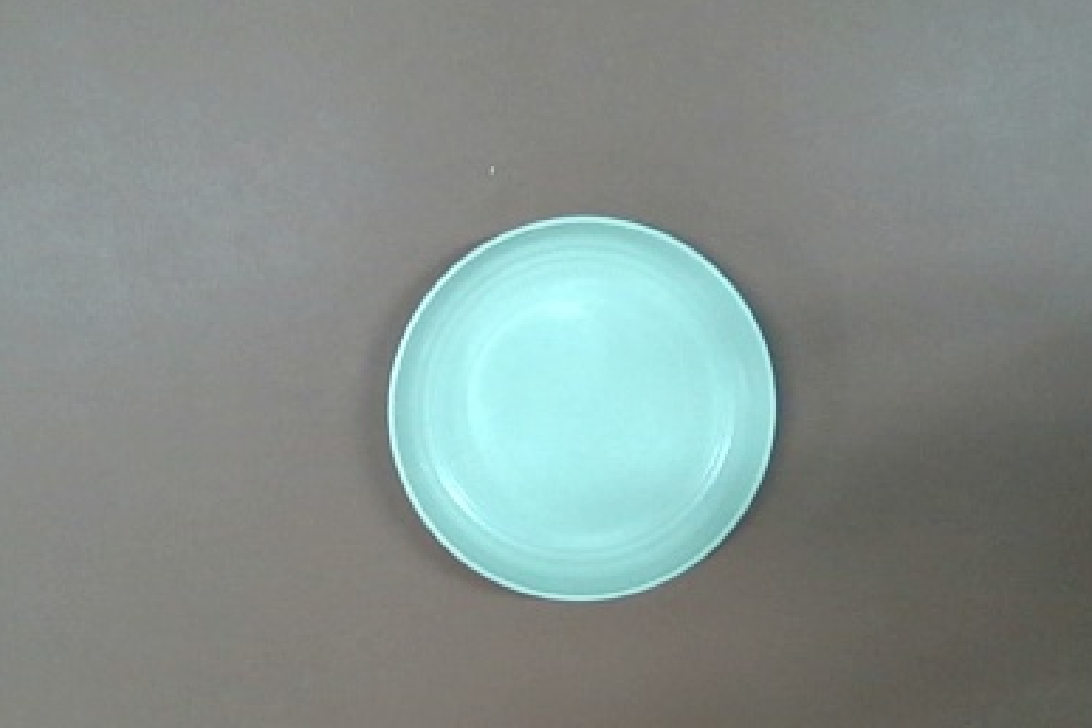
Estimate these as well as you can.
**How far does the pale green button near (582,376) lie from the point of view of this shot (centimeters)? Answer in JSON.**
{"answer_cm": 53.9}

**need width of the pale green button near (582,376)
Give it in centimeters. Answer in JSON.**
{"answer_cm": 18.4}

